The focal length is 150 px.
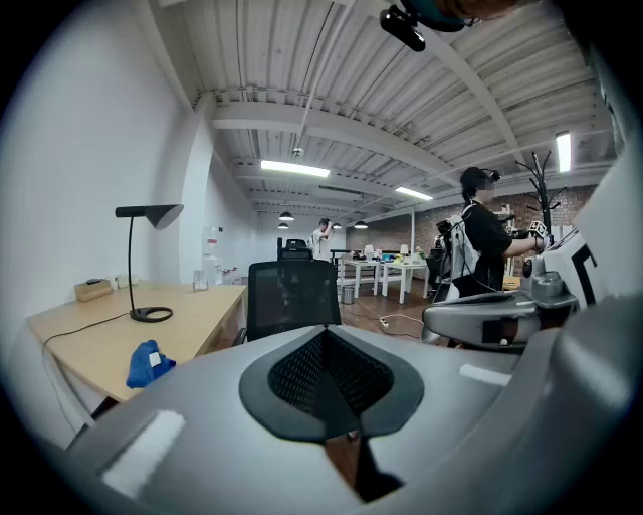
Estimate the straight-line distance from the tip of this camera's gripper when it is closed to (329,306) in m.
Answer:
0.719

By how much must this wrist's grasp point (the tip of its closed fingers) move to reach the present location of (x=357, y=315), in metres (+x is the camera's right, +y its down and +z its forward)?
(0.545, 0.905, 2.135)

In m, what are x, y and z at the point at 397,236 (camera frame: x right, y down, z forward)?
(2.727, -0.621, 5.134)

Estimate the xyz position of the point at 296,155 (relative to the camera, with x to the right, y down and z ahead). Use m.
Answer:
(-0.371, -1.473, 2.020)

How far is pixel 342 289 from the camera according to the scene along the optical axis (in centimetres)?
276.8

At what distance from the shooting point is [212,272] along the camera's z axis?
1.897 m

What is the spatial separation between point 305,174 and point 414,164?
246.2 centimetres

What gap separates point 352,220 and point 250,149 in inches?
155.50

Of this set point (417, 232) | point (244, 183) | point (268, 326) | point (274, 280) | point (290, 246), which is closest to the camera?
point (268, 326)

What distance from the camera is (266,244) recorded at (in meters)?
4.829

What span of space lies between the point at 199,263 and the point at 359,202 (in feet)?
16.152

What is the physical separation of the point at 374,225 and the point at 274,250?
3.725 m

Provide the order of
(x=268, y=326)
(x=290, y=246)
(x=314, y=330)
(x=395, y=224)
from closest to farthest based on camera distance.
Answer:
(x=314, y=330)
(x=268, y=326)
(x=290, y=246)
(x=395, y=224)

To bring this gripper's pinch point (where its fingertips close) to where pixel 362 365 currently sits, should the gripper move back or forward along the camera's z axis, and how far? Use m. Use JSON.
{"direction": "back", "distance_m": 0.040}

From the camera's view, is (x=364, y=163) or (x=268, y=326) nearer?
(x=268, y=326)

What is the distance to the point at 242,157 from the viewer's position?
2.741 meters

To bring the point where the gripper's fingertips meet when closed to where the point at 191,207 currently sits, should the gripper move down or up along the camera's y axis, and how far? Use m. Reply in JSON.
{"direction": "up", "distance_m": 0.560}

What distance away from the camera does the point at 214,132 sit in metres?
1.450

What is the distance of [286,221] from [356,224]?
2.375 meters

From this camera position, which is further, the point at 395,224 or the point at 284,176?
the point at 395,224

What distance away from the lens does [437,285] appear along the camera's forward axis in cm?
266.2

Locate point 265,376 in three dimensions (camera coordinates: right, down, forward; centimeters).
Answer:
(-2.4, 5.2, 5.2)

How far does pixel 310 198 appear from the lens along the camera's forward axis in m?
4.872

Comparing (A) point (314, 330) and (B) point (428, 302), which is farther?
(B) point (428, 302)

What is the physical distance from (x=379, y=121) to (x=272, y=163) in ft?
5.836

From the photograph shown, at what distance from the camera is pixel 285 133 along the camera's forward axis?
2.136 m

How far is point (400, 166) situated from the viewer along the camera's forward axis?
9.897 ft
